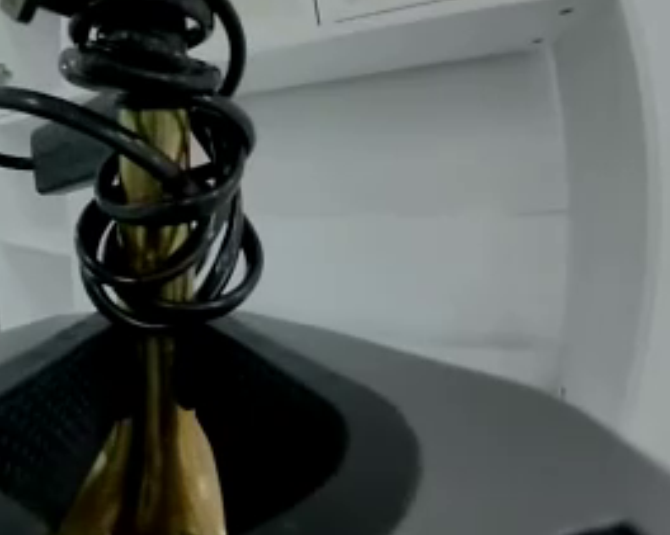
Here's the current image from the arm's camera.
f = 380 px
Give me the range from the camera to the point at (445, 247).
62.7 centimetres

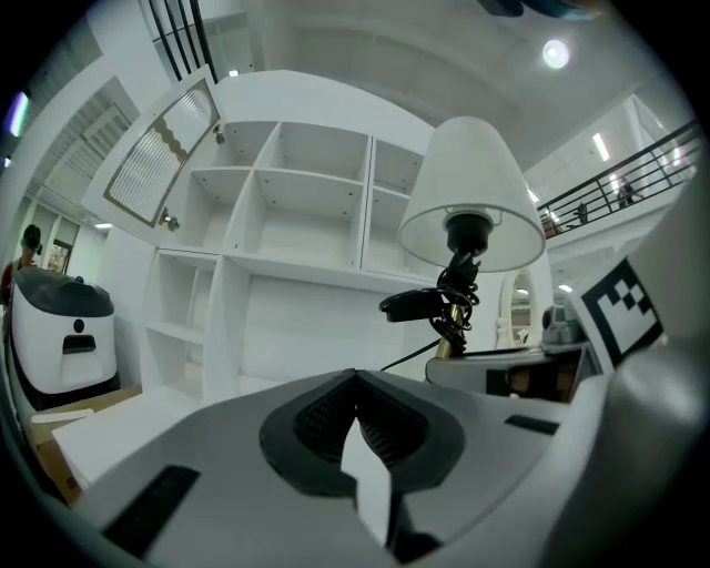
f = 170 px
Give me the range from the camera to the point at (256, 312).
62.5 centimetres

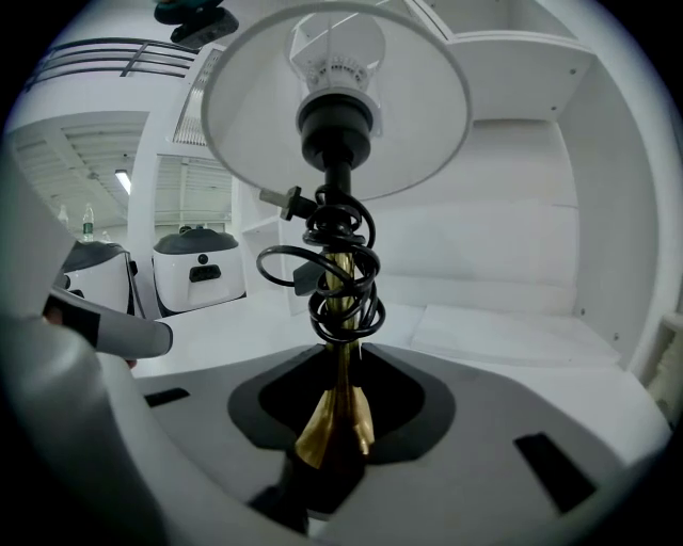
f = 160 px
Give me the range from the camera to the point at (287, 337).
30.1 centimetres

